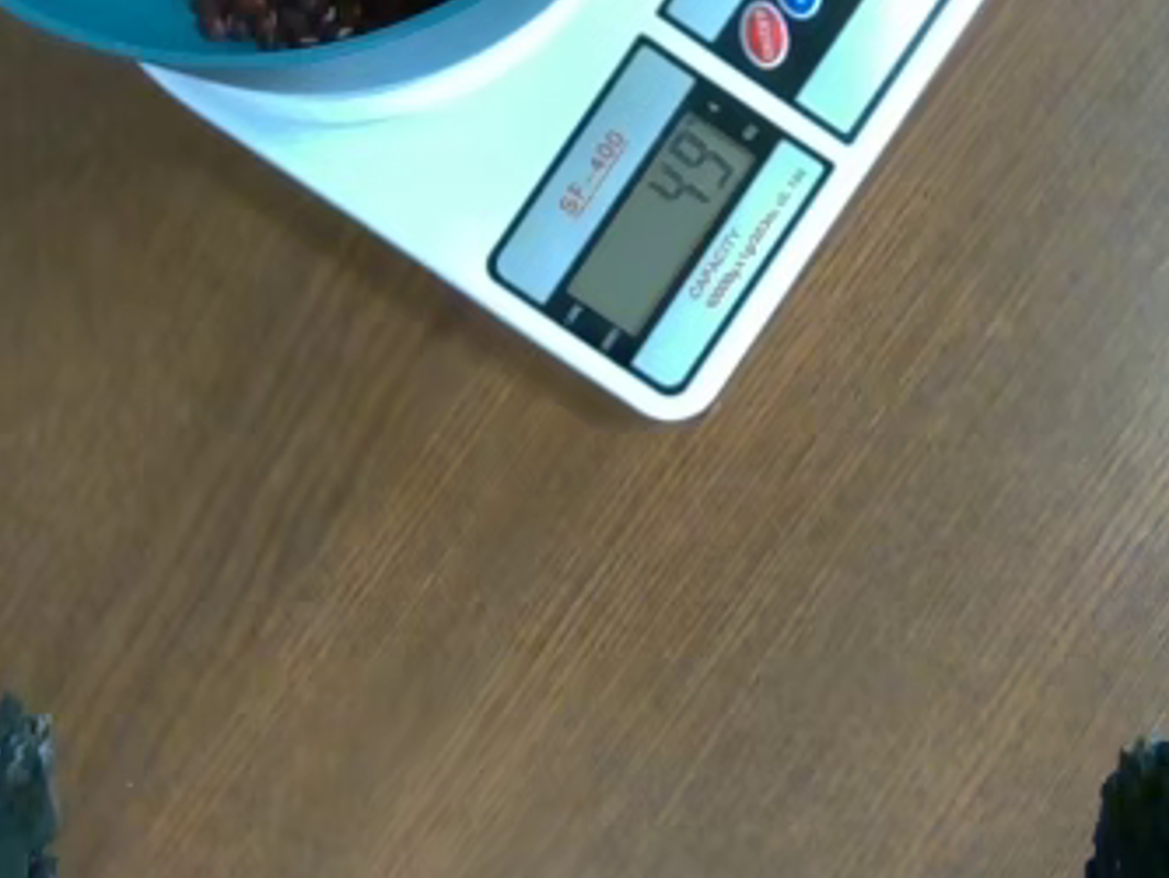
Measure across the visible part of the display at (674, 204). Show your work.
True size ~ 5.1 cm
Edges: (602, 312), (721, 135)
Size in the image = sqrt((721 - 602)**2 + (312 - 135)**2) = 213 px
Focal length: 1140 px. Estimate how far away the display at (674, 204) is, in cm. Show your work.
Distance from the camera = focal length * true size / size in the image = 1140 * 5.1 / 213 = 27.3 cm
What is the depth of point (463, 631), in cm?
28.5
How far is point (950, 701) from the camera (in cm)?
27.4
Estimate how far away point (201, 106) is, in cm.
27.4
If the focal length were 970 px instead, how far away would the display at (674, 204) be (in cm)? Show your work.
Distance from the camera = focal length * true size / size in the image = 970 * 5.1 / 213 = 23.2 cm
